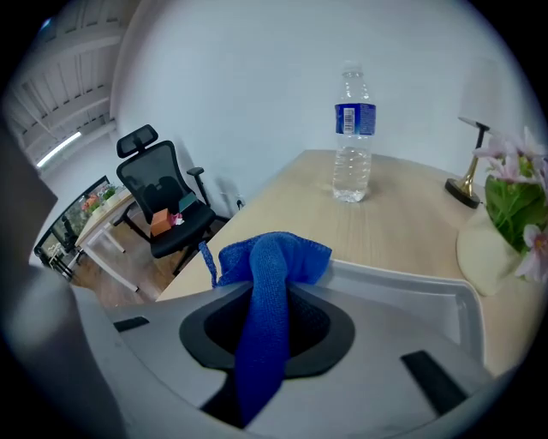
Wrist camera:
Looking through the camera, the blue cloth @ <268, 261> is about 3.9 inches away.
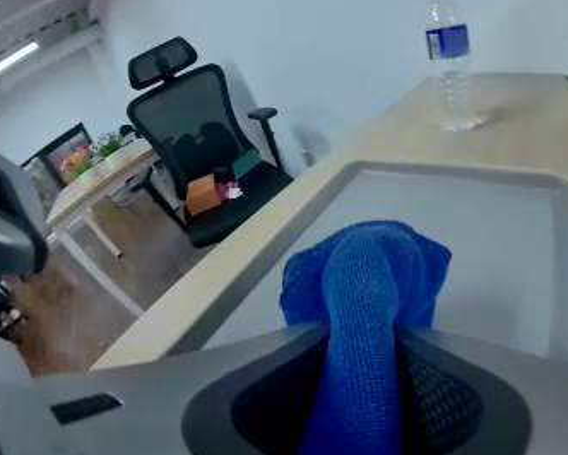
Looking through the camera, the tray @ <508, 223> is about 6.2 inches away.
